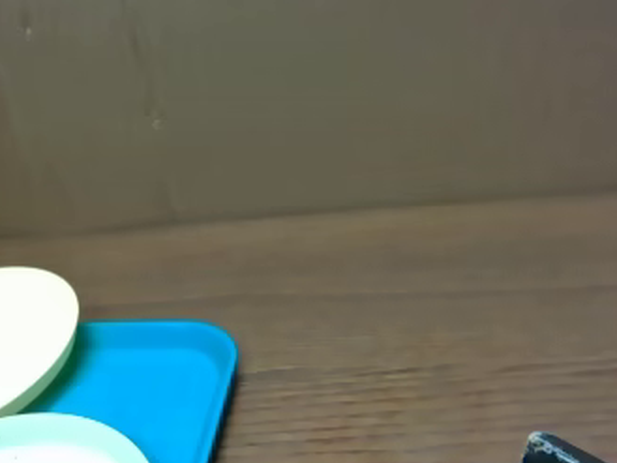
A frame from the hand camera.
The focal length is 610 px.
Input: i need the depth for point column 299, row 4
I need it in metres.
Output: 0.536 m.
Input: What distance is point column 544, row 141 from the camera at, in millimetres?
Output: I'd estimate 588 mm.
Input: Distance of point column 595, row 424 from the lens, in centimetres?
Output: Roughly 34.8 cm.
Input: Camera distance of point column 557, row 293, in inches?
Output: Roughly 18.3 in.
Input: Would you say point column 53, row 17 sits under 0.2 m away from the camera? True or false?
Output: false
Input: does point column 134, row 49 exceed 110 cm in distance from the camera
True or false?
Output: false
